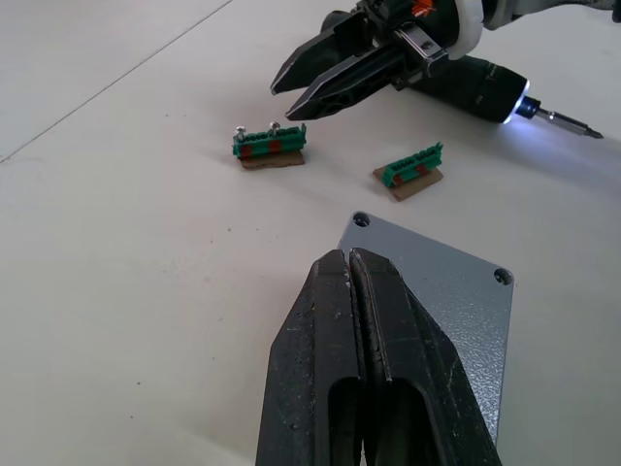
Give me the range from the camera to the flat grey lid near (441, 292). Answer: 14.6 cm.
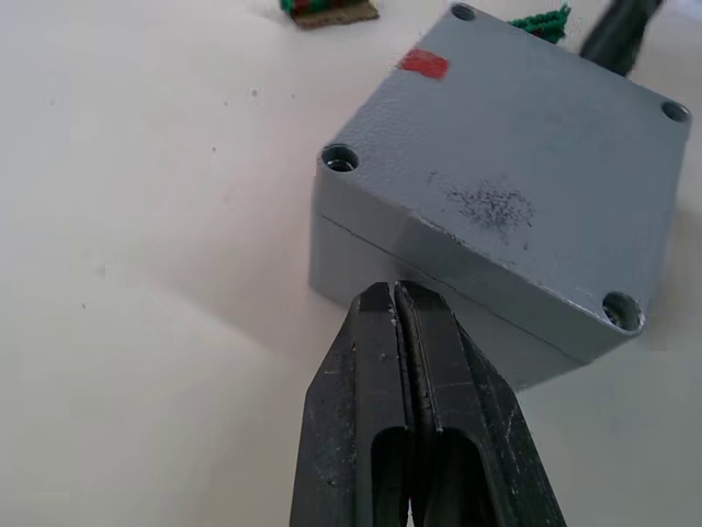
Give me the range from the camera to the lid near (525, 176). Answer: 9.2 cm.
